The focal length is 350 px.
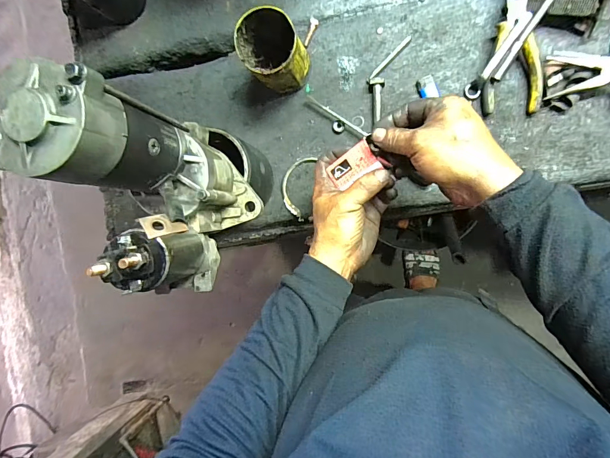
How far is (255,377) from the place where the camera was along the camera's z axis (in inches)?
13.46

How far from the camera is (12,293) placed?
172.5 centimetres

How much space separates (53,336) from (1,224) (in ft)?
2.25

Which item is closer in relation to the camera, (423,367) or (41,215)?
(423,367)

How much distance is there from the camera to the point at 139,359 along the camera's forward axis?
137.4 centimetres

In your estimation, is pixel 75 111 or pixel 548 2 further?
pixel 548 2

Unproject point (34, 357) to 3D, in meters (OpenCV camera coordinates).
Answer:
(-1.165, 0.554, 1.547)

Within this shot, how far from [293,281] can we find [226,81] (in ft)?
1.10

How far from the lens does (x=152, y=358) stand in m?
1.33

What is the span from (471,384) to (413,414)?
0.156 ft

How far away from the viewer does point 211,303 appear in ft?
4.27

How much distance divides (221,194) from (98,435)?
3.643 ft

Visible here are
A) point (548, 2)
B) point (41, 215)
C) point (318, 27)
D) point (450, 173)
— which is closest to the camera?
point (450, 173)

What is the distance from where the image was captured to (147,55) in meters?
0.55

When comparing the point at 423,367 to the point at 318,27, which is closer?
the point at 423,367

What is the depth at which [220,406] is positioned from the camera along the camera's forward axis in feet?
1.07

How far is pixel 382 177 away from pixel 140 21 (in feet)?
1.49

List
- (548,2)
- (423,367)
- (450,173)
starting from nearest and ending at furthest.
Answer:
(423,367), (450,173), (548,2)

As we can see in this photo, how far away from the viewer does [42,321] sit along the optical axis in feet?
5.09

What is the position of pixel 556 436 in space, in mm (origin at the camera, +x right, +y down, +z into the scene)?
(156, 128, 215)

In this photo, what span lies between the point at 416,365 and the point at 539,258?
0.13 metres

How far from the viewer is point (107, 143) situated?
0.25 metres

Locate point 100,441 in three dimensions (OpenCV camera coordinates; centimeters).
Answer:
(-60.5, 63.1, 106.2)
